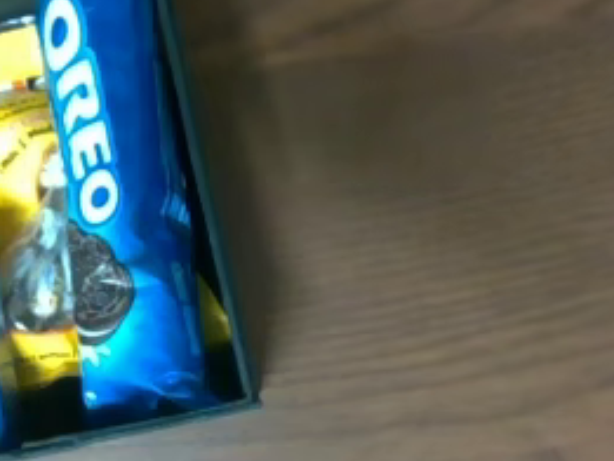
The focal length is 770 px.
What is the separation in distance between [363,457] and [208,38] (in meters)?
0.193

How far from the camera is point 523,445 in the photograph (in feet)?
1.053

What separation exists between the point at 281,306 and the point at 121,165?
0.108 m

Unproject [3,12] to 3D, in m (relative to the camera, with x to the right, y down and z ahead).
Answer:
(-0.119, -0.085, 0.292)

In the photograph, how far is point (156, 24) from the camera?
264 mm

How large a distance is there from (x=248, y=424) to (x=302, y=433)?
0.023 m

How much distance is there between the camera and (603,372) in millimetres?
329

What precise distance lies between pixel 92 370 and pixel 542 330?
7.49 inches

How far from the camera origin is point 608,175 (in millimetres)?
345

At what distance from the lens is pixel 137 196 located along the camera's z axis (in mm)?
243

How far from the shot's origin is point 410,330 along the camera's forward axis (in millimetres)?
327

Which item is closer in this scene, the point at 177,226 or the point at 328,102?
the point at 177,226

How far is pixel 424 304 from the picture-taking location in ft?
1.081

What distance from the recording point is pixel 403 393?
0.321 metres

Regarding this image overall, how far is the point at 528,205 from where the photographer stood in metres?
0.341

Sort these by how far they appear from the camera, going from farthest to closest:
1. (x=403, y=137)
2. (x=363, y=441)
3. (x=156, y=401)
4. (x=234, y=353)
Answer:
1. (x=403, y=137)
2. (x=363, y=441)
3. (x=234, y=353)
4. (x=156, y=401)

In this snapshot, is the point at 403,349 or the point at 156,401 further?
the point at 403,349

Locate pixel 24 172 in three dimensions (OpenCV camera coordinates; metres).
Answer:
(-0.107, -0.022, 0.280)

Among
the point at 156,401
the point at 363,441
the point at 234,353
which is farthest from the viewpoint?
the point at 363,441

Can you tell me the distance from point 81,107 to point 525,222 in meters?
0.191

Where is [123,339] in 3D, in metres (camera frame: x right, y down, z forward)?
(-0.057, 0.034, 0.232)

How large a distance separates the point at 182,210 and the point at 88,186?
0.104 ft

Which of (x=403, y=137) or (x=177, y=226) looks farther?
(x=403, y=137)
